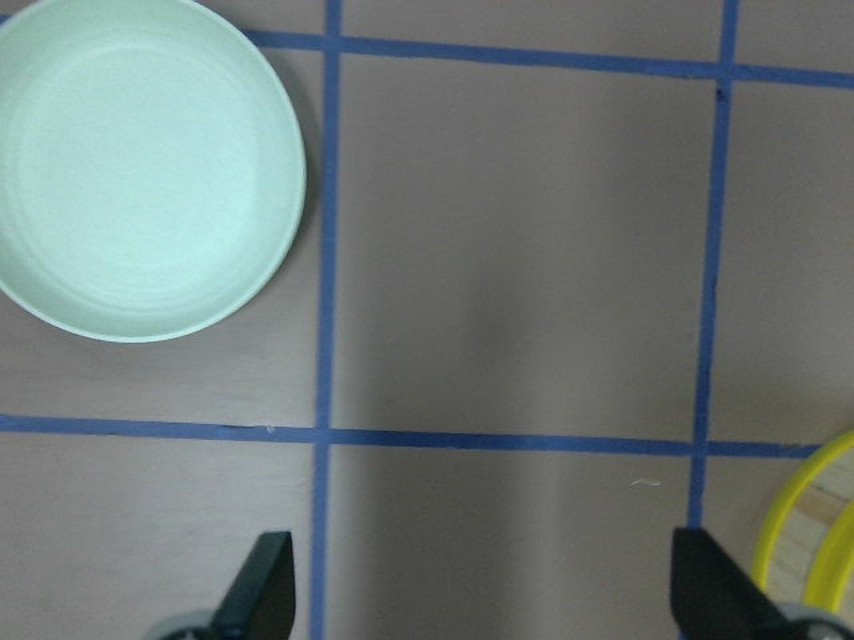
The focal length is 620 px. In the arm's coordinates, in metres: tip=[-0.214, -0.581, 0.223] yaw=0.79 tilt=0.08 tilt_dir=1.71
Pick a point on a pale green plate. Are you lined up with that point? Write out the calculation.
Pale green plate: pixel (152, 156)
Spot straight below the gripper: (433, 398)
Offset right in the image ≈ -0.167 m
Offset up in the image ≈ 0.150 m
Image right, in the arm's axes = (cos(yaw), sin(yaw)) = (cos(0.79), sin(0.79)) = (0.704, 0.710)
Image up, in the arm's axes = (-sin(yaw), cos(yaw)) = (-0.710, 0.704)
Move = offset right × image right + offset up × image up = -0.167 × (0.704, 0.710) + 0.150 × (-0.710, 0.704) = (-0.224, -0.013) m
New position = tip + move = (-0.214, -0.581) + (-0.224, -0.013) = (-0.438, -0.594) m
Length of the move = √((-0.224)² + (-0.013)²) = 0.224 m
Lined up (within 0.02 m)? 0.224 ≥ 0.02, so no
